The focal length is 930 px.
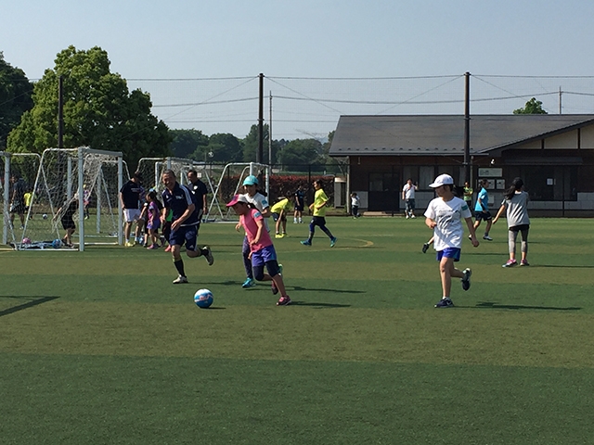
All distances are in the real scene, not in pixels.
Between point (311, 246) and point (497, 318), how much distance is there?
1336 centimetres

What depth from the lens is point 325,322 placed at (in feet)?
35.6

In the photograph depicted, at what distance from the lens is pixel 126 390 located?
23.7ft

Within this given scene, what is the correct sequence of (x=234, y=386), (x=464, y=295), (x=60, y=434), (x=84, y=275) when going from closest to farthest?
(x=60, y=434)
(x=234, y=386)
(x=464, y=295)
(x=84, y=275)

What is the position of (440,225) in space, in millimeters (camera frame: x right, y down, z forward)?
(1869, 42, 12078)

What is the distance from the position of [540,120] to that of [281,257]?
42.0 m

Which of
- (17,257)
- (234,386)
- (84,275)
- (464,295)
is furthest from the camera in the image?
(17,257)

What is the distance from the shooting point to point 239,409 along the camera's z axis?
261 inches

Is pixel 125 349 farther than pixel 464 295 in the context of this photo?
No

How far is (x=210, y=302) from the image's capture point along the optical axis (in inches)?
471

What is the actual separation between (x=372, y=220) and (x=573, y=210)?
12658 mm

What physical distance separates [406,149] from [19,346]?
43865mm

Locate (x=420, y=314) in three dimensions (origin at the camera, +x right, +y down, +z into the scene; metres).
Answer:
(1.53, 1.14, 11.46)

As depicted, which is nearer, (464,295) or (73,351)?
(73,351)

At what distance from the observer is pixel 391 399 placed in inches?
274

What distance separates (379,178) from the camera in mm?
51562

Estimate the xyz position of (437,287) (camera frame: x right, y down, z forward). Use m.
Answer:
(2.19, 1.02, 14.42)

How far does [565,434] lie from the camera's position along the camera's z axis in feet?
19.6

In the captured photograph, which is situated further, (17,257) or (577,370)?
(17,257)

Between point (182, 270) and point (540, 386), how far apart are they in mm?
8382

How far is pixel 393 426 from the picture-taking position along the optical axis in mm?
6152

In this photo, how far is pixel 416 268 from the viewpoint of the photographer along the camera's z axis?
17922 millimetres

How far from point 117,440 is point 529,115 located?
57.8m
